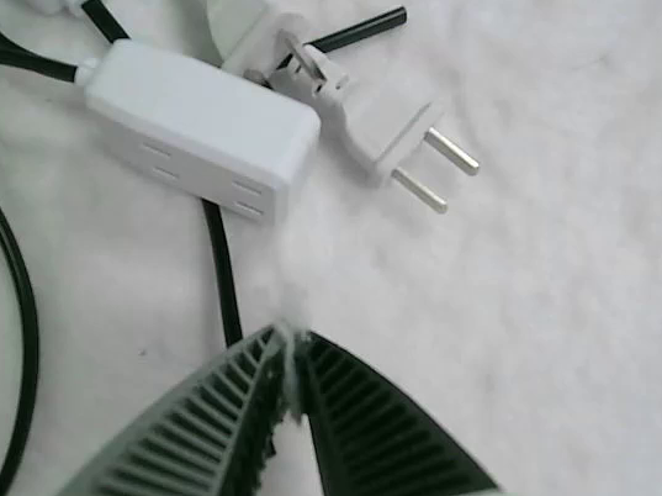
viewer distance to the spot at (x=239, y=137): 14.2 cm.
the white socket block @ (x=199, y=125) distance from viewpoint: 14.2 cm.
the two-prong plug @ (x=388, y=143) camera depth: 16.3 cm.
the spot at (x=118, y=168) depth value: 17.3 cm.
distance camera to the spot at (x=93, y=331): 16.9 cm.
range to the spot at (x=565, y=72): 18.2 cm.
